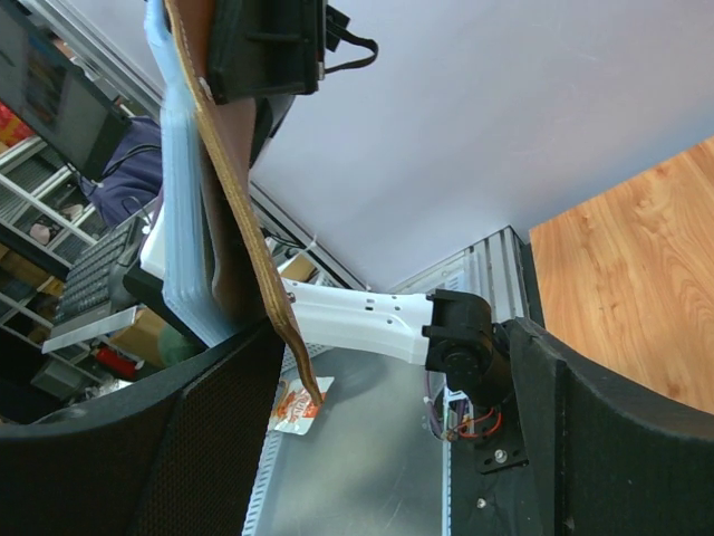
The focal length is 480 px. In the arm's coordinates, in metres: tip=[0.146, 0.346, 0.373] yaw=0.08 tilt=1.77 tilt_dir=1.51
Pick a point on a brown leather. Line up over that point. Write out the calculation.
Brown leather: pixel (218, 139)
Going straight down, the gripper lands at: (397, 328)
Error right in the image ≈ -0.002 m
Error up in the image ≈ 0.003 m
Image right, in the arm's axes = (cos(yaw), sin(yaw)) = (cos(0.08), sin(0.08)) = (0.997, 0.080)
Image up, in the arm's axes = (-sin(yaw), cos(yaw)) = (-0.080, 0.997)
Move = error right × image right + error up × image up = -0.002 × (0.997, 0.080) + 0.003 × (-0.080, 0.997) = (-0.002, 0.003) m
New position = tip + move = (0.146, 0.346) + (-0.002, 0.003) = (0.144, 0.349) m
Distance to move = √((-0.002)² + 0.003²) = 0.004 m
Already lined up (within 0.02 m)? 0.004 < 0.02, so yes
